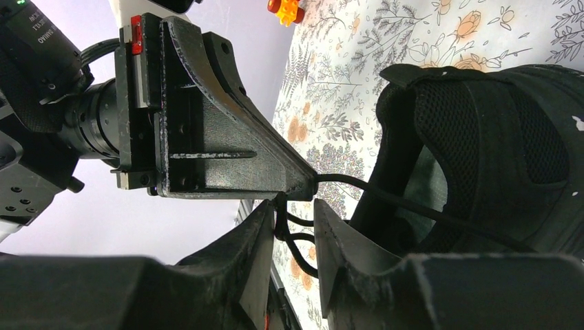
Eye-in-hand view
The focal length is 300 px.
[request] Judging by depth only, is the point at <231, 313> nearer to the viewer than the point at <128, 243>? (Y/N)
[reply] Y
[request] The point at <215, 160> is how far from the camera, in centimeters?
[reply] 16.9
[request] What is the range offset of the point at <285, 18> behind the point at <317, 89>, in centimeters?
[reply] 7.1
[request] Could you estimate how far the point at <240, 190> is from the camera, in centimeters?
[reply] 16.3
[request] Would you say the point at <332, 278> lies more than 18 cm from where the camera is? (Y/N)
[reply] N
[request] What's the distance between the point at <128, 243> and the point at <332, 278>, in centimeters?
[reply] 78.6
